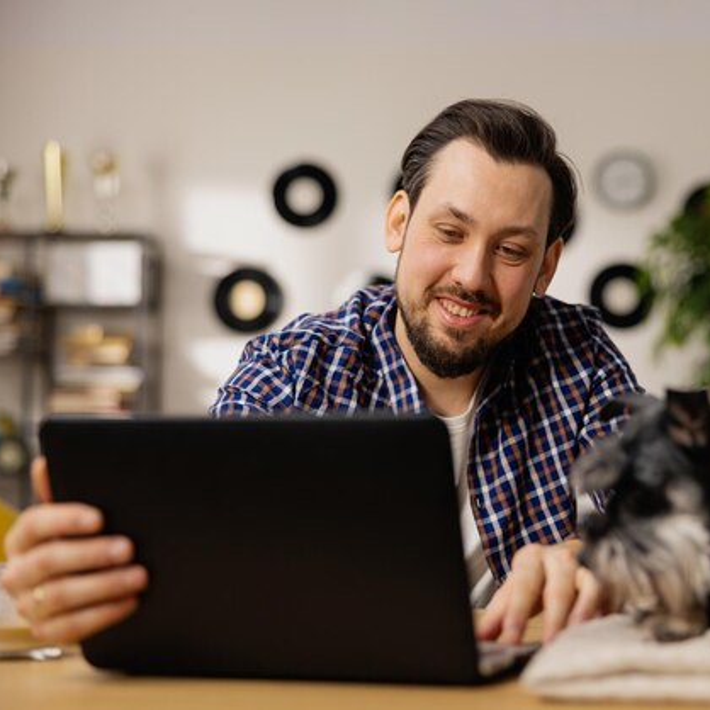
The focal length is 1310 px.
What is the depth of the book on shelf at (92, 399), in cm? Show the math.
Endpoints: (48, 400), (123, 400)
Physical size ≈ 35.5 cm
Size in the image = 123 - 48 = 75 px
Depth = focal length * physical size / size in the image = 1310 * 35.5 / 75 = 620.1 cm
